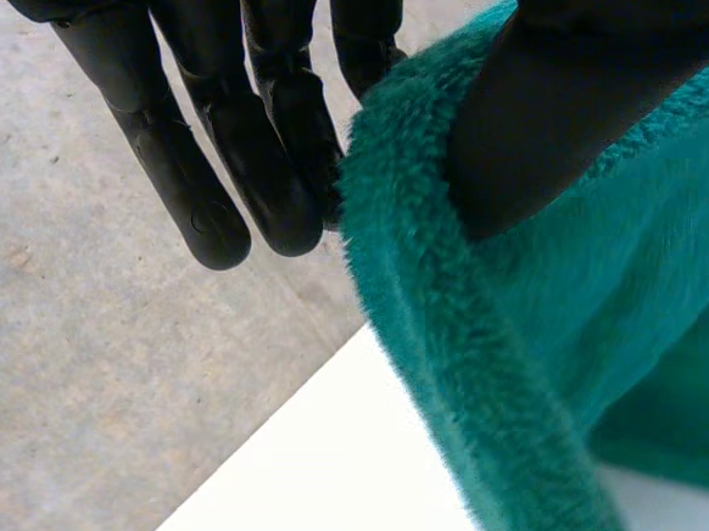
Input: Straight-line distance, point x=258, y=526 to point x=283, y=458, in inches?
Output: 4.0 inches
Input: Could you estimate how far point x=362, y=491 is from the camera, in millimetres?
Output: 473 millimetres
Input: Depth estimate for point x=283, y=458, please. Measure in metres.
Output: 0.625 metres
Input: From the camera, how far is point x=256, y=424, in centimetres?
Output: 75.3 centimetres
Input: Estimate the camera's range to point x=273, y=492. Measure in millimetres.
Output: 571 millimetres
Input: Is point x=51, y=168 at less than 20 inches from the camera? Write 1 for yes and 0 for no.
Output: 0
